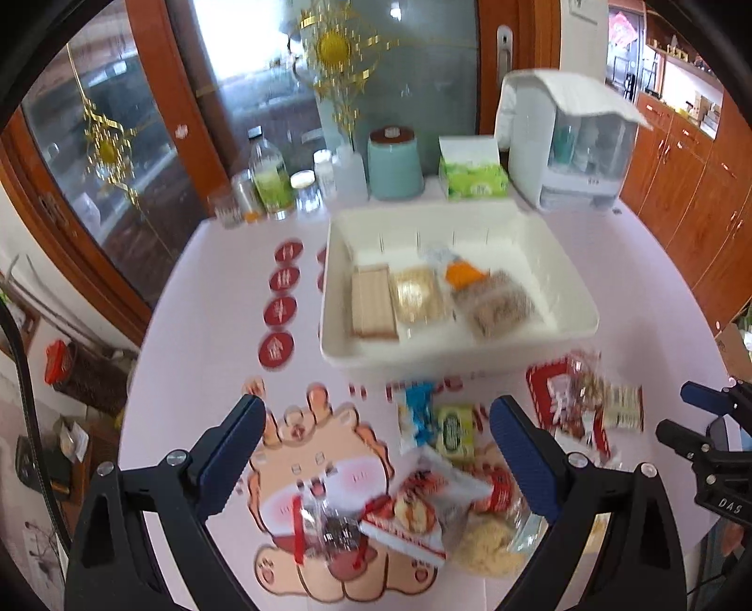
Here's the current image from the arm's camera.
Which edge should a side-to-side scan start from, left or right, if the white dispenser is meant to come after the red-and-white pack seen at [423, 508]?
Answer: left
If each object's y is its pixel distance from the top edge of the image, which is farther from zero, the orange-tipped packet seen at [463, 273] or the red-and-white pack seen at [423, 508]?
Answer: the red-and-white pack
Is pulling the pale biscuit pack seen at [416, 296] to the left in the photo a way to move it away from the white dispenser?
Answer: yes
